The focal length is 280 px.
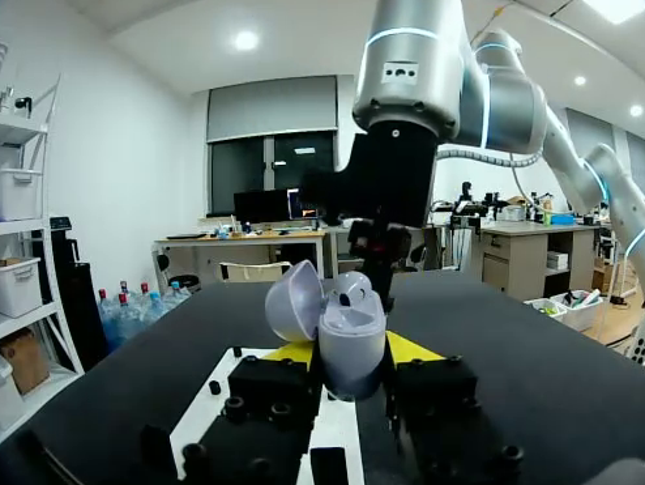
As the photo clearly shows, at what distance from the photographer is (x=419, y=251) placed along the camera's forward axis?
1.880 m

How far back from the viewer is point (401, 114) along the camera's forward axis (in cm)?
18.7

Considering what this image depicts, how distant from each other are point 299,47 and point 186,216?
228.8cm

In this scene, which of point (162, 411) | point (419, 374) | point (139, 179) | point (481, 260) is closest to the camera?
point (419, 374)

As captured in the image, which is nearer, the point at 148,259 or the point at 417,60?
the point at 417,60

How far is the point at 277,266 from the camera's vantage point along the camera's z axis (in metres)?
1.485

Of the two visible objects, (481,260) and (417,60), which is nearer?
(417,60)

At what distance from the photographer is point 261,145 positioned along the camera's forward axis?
310.5 cm

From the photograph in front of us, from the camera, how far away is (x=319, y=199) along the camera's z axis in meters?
0.219

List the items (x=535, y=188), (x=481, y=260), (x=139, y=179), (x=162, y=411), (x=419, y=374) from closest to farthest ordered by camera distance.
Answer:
(x=419, y=374) → (x=162, y=411) → (x=481, y=260) → (x=139, y=179) → (x=535, y=188)

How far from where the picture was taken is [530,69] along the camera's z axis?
191.3cm

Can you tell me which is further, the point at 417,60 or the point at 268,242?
the point at 268,242

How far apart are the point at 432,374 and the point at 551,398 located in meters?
0.222

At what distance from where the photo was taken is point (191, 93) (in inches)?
111.92

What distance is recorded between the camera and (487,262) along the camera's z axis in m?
1.746

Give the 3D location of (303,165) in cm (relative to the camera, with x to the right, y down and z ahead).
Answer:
(-22.8, -88.6, 309.2)

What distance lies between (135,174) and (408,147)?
2.701 m

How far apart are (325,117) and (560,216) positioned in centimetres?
264.9

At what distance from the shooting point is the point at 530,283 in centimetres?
146.1

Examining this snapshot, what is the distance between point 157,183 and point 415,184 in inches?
116.46

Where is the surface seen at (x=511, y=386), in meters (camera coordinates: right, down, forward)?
(0.184, 0.149, 0.200)

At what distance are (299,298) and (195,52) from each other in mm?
2905

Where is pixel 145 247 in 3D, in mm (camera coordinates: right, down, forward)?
(-1717, 69, 2263)
